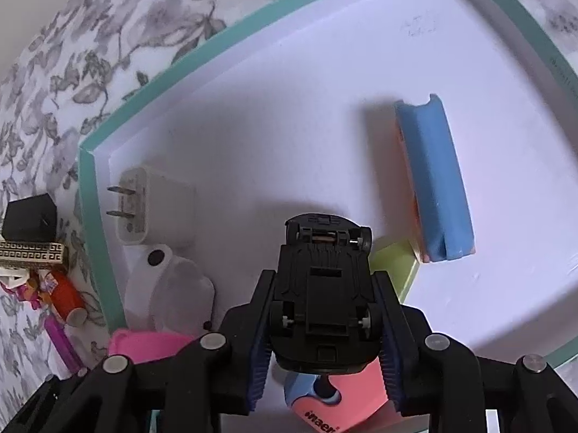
| the blue-and-orange case distance from viewpoint | 116mm |
| grip width for the blue-and-orange case | 20mm |
| the black toy car at (323, 297)–the blue-and-orange case at (434, 180) distance | 57mm |
| camera-to-black toy car distance | 102mm |
